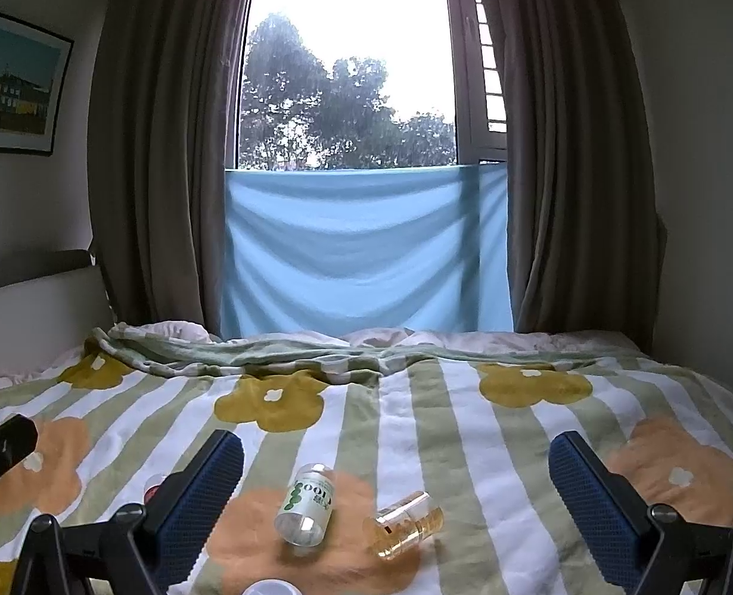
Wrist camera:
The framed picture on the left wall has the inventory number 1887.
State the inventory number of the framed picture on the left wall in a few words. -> Inventory number 1887
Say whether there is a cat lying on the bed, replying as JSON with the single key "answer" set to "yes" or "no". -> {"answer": "no"}
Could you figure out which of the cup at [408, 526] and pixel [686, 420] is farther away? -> pixel [686, 420]
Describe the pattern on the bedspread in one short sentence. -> It has green and white stripes with large orange and mustard-yellow flowers.
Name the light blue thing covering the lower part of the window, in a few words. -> A sheet of blue fabric
